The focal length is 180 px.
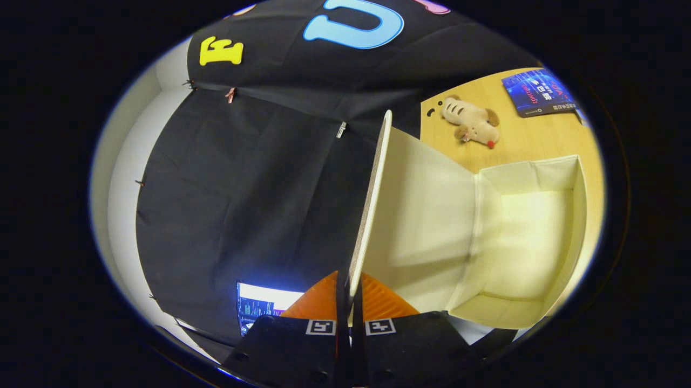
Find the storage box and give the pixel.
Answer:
[532,243]

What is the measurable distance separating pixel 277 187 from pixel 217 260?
1.886ft

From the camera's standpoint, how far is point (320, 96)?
779 millimetres

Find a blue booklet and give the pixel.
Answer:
[537,92]

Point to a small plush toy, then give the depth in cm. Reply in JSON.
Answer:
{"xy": [472, 122], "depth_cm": 35.9}

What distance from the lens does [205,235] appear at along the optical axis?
683 millimetres

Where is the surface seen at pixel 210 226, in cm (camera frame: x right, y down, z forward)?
(-72.1, 15.2, 70.1)

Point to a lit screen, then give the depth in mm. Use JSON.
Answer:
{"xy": [259, 304], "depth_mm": 633}

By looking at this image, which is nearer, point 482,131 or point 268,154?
point 482,131

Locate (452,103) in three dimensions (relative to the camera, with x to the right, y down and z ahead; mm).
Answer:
(335, -368, 421)

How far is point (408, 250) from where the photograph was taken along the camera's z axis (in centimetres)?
17.8

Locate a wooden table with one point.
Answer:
(534, 137)

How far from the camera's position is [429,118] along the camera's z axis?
629 millimetres

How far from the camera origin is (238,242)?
756 millimetres

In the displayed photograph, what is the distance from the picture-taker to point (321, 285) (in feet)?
0.367

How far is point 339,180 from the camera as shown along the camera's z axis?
0.945m

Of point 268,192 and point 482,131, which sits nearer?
point 482,131

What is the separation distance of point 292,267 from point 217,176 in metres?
0.678

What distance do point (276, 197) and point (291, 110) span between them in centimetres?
56.9

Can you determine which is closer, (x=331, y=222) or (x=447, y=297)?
(x=447, y=297)

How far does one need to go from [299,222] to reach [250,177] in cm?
37.0

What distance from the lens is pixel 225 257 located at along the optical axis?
0.721 m
